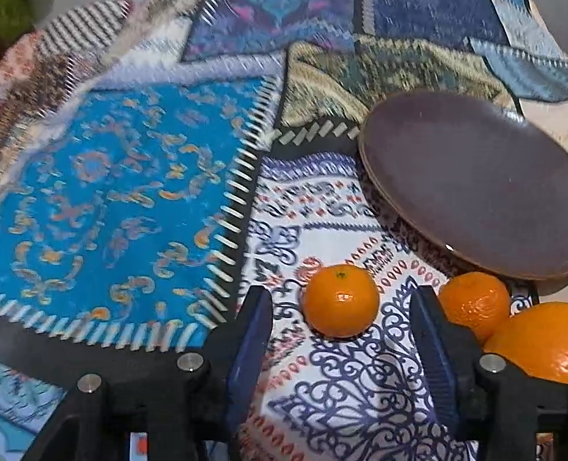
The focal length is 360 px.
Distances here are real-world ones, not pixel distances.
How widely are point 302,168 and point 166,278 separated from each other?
11.2 cm

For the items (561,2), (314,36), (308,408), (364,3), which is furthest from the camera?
(561,2)

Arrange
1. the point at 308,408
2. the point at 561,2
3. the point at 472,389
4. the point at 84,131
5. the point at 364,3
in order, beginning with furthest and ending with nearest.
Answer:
the point at 561,2 > the point at 364,3 > the point at 84,131 > the point at 308,408 > the point at 472,389

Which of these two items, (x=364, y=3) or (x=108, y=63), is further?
(x=108, y=63)

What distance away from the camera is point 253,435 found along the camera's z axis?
0.387 feet

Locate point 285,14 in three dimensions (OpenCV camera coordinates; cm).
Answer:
(-0.7, -25.3, 36.5)

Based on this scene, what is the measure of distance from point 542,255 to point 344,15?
345 mm

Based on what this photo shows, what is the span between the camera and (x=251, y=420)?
0.397ft

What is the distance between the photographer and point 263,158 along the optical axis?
235 millimetres

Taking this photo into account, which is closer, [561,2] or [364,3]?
[364,3]

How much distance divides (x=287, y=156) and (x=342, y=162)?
0.039 m

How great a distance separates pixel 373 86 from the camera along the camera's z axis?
0.297m

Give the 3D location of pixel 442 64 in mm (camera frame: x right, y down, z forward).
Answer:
(167, -180, 327)

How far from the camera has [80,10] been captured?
0.601 meters

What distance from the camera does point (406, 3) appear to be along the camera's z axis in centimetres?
38.3

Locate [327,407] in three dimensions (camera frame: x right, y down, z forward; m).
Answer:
(0.016, 0.075, 0.135)

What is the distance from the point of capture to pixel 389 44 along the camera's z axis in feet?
1.130

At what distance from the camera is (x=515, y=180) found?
223 millimetres

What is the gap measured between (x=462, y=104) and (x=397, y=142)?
92mm

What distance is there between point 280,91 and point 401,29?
0.195m

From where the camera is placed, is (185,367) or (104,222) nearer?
(185,367)

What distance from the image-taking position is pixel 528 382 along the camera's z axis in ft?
0.199

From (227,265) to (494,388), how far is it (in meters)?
0.146
